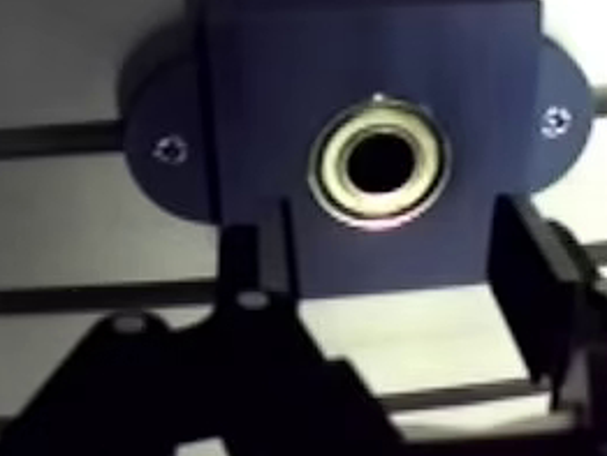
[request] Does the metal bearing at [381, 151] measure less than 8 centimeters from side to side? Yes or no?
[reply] yes
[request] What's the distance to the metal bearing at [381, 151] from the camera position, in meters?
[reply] I'd say 0.201 meters.
